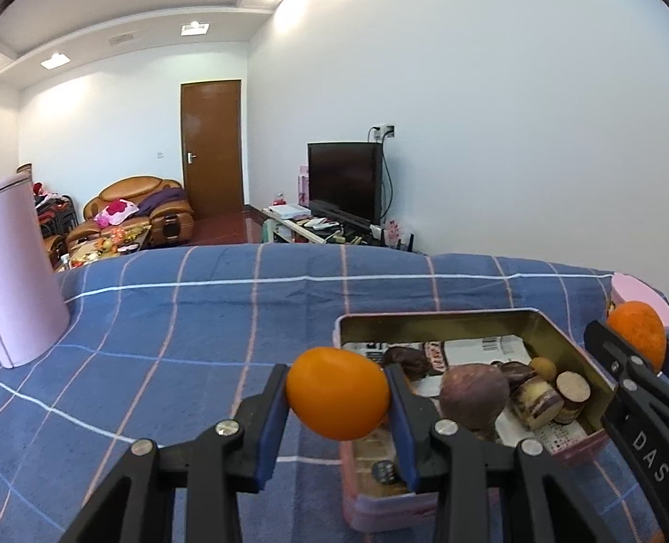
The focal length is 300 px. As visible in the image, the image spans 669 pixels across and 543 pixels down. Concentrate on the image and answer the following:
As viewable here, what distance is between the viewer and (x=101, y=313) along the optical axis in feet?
0.92

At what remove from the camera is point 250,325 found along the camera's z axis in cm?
27.1

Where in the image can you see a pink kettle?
(7, 277)

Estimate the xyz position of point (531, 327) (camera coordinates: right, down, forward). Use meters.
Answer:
(0.197, 0.052, 0.243)

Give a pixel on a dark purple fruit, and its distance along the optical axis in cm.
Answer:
(473, 395), 15.6 cm

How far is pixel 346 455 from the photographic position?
119 mm

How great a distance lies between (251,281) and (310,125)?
2339 mm

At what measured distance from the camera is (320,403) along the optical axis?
0.09 meters

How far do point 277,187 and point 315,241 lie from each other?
1.74 metres

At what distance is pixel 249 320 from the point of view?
273 mm

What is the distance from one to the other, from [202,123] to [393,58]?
3.22 m

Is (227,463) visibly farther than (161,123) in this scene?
No

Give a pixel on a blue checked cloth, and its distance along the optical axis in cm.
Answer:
(177, 335), 26.1 cm

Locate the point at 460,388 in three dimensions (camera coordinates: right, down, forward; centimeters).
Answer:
(8.0, 7.3, 16.3)

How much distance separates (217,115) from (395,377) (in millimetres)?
4506

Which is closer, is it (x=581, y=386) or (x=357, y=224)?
(x=581, y=386)

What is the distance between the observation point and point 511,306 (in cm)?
27.5

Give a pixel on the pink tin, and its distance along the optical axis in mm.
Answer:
(441, 316), 236 mm

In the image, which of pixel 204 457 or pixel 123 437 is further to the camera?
pixel 123 437

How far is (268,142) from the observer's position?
315.6cm

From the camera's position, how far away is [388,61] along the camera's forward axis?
4.479ft
